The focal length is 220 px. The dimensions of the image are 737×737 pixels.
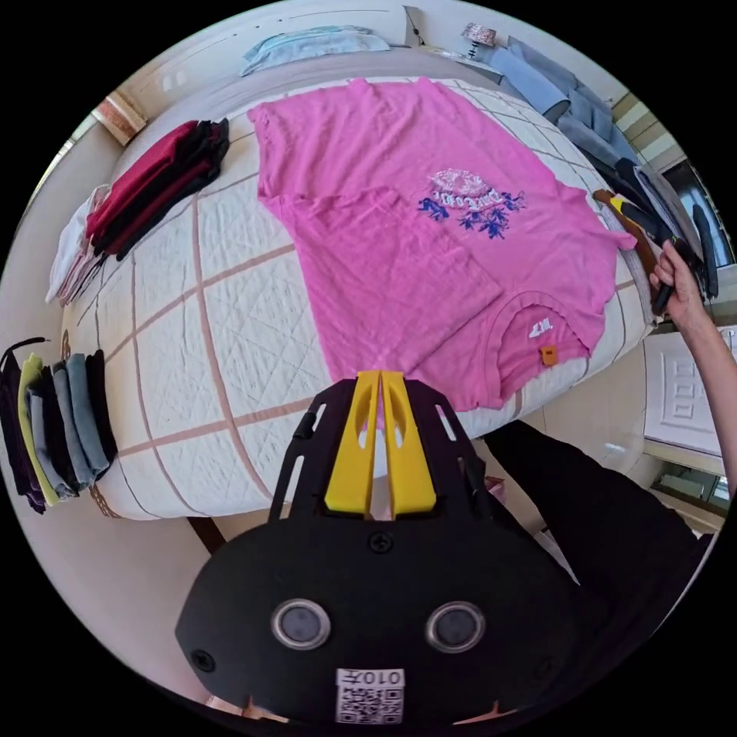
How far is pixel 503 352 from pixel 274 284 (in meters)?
0.363

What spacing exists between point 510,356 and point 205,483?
56.7 cm

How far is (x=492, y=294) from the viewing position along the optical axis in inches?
11.47

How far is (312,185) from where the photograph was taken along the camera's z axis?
297 millimetres

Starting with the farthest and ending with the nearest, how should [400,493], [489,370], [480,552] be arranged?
[489,370]
[400,493]
[480,552]

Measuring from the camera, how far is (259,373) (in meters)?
0.295

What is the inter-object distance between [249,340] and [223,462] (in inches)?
8.16

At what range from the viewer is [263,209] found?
30.4cm

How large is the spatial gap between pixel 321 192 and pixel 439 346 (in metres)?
0.327

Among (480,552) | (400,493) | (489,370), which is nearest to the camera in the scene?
(480,552)

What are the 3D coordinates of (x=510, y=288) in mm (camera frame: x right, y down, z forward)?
(228, -131, 292)

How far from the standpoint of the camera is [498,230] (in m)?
0.296

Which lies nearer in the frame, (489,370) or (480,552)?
(480,552)

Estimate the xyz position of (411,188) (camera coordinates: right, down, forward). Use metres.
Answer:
(0.072, -0.312, 0.297)

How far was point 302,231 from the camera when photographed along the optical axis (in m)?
0.294

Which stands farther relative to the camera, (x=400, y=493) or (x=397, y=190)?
(x=397, y=190)

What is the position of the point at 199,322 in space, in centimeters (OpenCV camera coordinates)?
(-28.4, -8.0, 29.5)

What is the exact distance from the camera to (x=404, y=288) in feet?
0.957

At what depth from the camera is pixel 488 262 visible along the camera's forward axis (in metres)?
0.293

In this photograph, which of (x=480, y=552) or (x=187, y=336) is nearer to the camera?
(x=480, y=552)

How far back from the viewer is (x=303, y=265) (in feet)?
0.939

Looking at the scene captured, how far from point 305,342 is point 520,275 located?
0.361 metres

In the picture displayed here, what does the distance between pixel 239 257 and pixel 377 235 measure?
0.751ft
